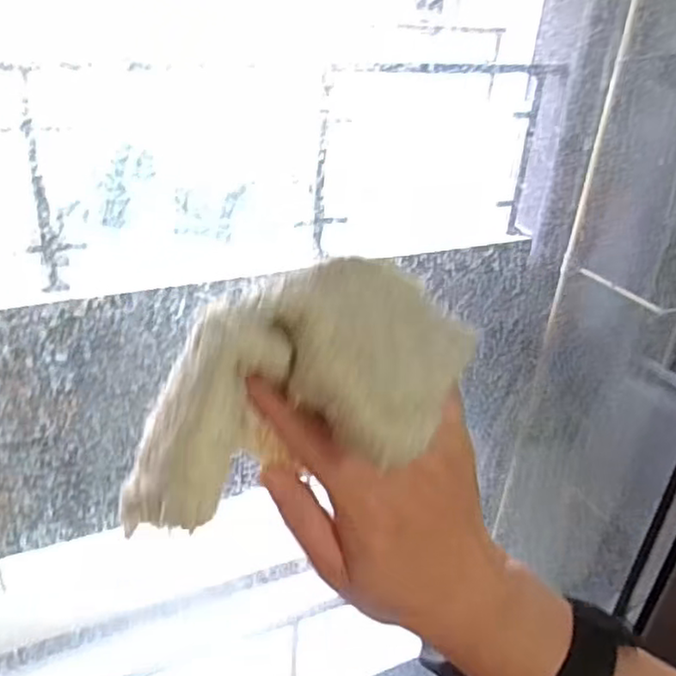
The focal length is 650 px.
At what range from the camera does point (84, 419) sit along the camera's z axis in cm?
26.4

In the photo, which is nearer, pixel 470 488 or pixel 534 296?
pixel 470 488

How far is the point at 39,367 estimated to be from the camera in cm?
24.4

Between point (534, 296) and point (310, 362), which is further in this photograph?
point (534, 296)

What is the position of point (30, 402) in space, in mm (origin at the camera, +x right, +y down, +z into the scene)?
(-117, 24, 250)

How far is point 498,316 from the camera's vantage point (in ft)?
1.115

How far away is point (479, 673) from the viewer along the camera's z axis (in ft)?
0.959

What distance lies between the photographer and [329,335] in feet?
0.706

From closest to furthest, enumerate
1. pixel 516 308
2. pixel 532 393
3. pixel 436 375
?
1. pixel 436 375
2. pixel 516 308
3. pixel 532 393

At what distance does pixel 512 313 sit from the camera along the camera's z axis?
34.3cm

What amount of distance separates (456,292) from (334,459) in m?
0.112

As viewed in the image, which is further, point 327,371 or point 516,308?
point 516,308

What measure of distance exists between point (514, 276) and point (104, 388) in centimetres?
20.2

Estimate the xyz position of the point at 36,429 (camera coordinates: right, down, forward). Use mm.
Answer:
(-118, 36, 256)

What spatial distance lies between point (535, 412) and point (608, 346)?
59 mm

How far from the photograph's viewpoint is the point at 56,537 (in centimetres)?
28.5

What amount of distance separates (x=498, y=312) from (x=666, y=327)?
13.4 centimetres

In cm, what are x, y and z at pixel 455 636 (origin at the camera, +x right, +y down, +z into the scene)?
(5.3, 13.5, 29.4)

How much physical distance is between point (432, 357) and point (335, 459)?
54mm

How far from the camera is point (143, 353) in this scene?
0.856 ft

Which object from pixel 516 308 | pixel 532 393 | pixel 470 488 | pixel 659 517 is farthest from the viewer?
pixel 659 517

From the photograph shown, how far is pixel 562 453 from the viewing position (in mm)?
429

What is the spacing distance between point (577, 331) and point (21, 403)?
28.8 cm
